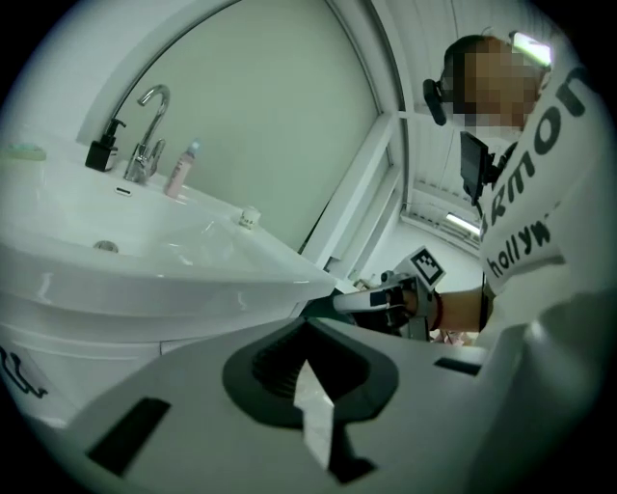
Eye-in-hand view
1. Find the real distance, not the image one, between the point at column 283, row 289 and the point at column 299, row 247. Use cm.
about 121.6 centimeters
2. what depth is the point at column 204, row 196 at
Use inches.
about 17.7 inches
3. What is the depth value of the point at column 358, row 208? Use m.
about 1.869 meters
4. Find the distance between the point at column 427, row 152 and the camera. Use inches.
about 64.0 inches
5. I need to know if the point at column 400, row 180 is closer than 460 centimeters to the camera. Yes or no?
yes
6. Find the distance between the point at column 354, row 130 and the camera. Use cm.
about 113.3 centimeters
